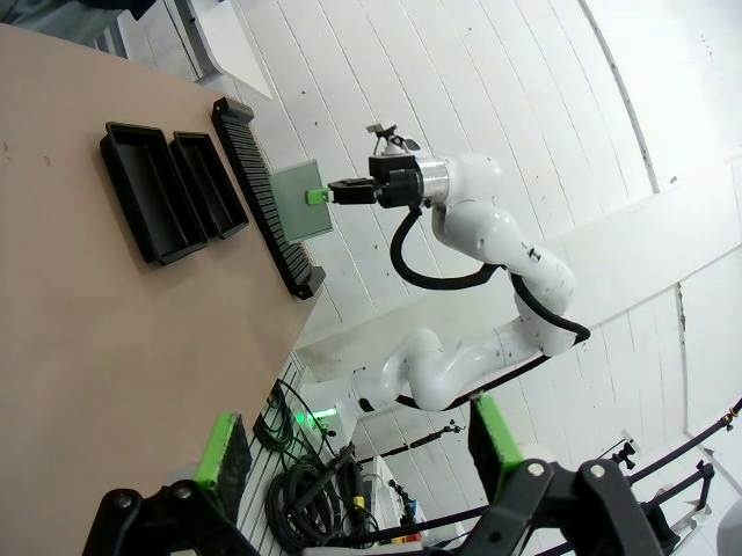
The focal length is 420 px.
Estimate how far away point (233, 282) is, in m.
0.665
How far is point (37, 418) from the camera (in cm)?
23.4
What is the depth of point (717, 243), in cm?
187.5
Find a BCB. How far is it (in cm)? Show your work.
Position in the image: (299, 200)
Opposite edges: (293, 166), (312, 238)
Size in pixels = sqrt((312 - 293)**2 + (238 - 166)**2) = 74 px
Physical size ~ 11.5 cm
Distance from the camera = focal length * physical size / size in pixels = 420 * 11.5 / 74 = 65.3 cm
